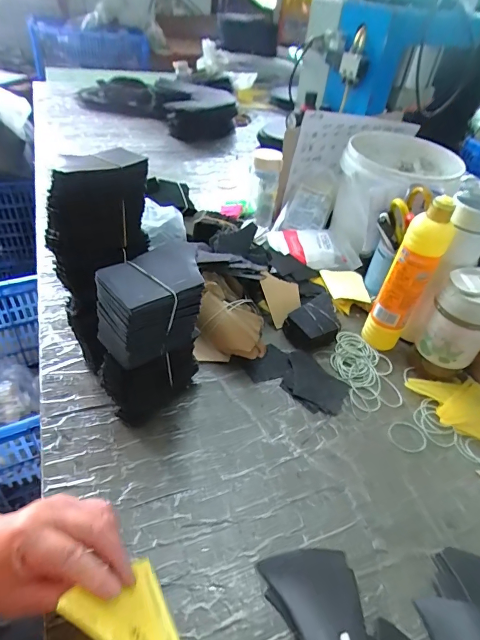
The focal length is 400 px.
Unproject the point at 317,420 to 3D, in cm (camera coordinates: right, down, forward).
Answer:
(9.9, 12.8, 50.3)

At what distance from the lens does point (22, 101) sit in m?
1.075

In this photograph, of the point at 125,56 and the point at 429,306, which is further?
the point at 125,56

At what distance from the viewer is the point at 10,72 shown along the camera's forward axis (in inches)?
82.54

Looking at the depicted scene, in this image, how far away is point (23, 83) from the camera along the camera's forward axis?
7.196ft

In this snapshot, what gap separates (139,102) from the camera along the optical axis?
4.197 feet

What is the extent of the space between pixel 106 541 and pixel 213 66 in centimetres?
171.1

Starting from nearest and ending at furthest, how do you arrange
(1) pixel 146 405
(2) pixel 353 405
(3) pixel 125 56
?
1. (1) pixel 146 405
2. (2) pixel 353 405
3. (3) pixel 125 56

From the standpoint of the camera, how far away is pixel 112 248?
1.527 feet

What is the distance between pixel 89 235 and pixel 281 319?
30.7 centimetres

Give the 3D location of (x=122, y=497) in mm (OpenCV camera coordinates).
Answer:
(-119, 179, 399)

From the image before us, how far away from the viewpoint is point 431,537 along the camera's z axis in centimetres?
40.5

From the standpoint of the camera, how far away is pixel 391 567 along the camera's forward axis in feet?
1.255

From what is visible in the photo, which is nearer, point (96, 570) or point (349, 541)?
point (96, 570)

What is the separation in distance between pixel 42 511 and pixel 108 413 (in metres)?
0.179

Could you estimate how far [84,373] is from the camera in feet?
1.660

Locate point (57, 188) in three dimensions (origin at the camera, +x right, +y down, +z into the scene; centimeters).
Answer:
(-18.3, -13.1, 39.6)

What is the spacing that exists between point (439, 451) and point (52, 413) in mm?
467

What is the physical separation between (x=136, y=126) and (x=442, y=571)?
49.73 inches

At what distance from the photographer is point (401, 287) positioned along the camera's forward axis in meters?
0.530

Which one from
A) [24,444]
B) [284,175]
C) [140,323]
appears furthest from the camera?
[284,175]

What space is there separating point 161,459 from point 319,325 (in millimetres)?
290

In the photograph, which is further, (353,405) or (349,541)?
(353,405)
